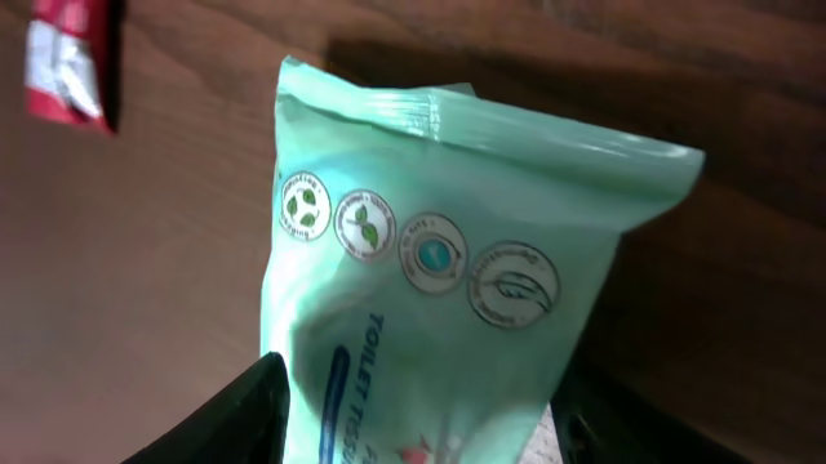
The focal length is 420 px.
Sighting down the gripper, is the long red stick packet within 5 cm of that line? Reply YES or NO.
NO

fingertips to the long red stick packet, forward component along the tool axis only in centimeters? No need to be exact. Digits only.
7

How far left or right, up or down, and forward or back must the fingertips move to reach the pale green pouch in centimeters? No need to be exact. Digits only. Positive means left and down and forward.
[-1, -4, +0]

